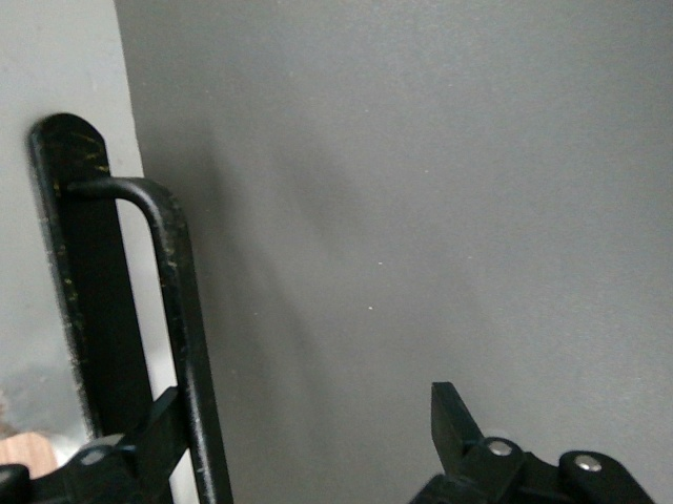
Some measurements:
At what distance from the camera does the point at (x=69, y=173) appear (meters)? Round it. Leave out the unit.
0.15
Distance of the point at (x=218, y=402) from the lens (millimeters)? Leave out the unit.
316
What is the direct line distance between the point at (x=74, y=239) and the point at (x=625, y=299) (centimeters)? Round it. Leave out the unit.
30
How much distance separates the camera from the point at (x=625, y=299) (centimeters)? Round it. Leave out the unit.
25
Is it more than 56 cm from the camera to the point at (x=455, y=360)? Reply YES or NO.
NO.
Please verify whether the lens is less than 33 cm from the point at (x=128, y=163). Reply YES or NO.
YES.
